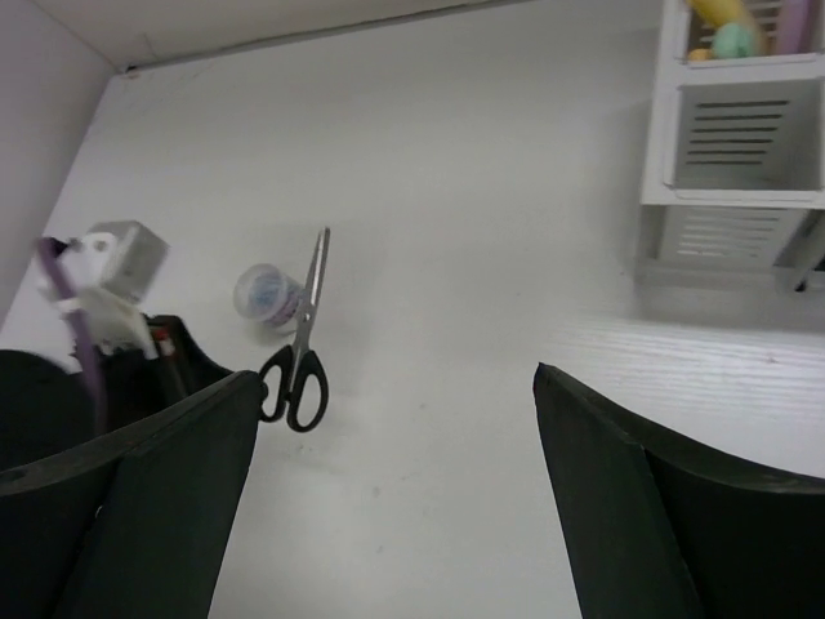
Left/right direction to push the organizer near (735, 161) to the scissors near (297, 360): left.
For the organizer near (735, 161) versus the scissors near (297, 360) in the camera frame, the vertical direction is up.
